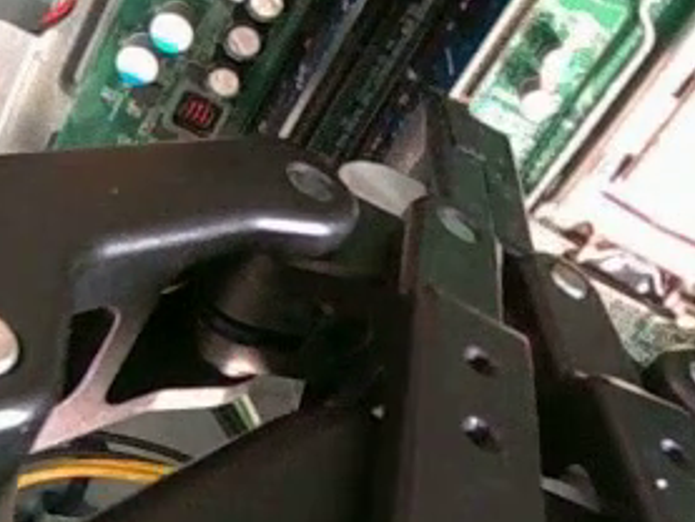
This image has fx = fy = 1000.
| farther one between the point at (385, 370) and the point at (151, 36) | the point at (151, 36) |
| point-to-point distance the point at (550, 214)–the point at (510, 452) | 12.8 centimeters |
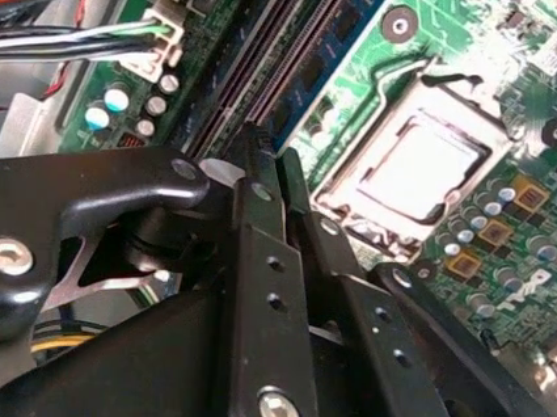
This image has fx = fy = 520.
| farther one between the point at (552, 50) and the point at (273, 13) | the point at (552, 50) |
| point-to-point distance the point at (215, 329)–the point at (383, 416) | 2.8 centimeters |
